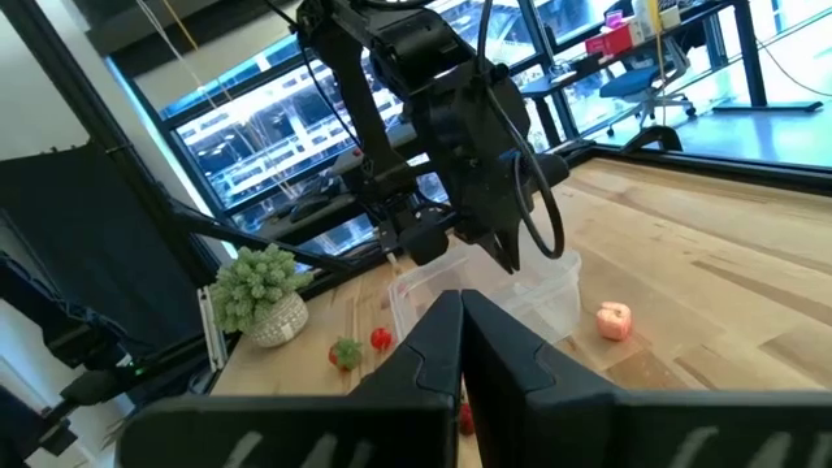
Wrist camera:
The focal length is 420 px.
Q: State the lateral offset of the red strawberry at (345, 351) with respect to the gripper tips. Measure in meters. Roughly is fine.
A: 0.10 left
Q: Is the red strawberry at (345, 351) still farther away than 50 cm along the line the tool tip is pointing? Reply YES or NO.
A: NO
